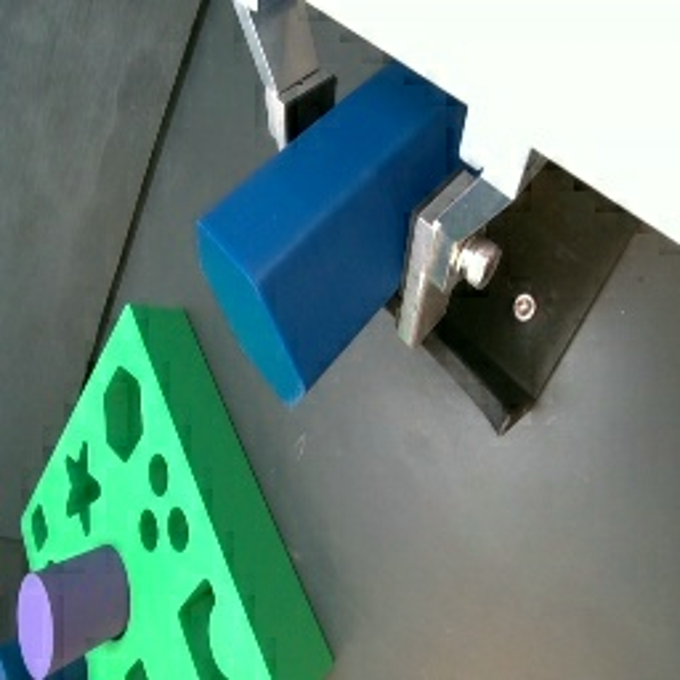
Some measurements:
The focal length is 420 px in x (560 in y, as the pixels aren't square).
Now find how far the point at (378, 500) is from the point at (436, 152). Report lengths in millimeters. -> The distance of the point at (436, 152) from the point at (378, 500) is about 161 millimeters.
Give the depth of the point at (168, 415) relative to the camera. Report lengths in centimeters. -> The camera is separated from the point at (168, 415) by 27.5 centimeters.
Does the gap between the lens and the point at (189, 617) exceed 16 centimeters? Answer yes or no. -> yes
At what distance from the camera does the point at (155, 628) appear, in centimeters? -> The camera sees the point at (155, 628) at a depth of 27.9 centimeters.
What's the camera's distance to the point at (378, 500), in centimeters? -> Along the camera's viewing axis, the point at (378, 500) is 24.7 centimeters out.
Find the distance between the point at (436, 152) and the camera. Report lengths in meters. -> The distance between the lens and the point at (436, 152) is 0.138 meters.
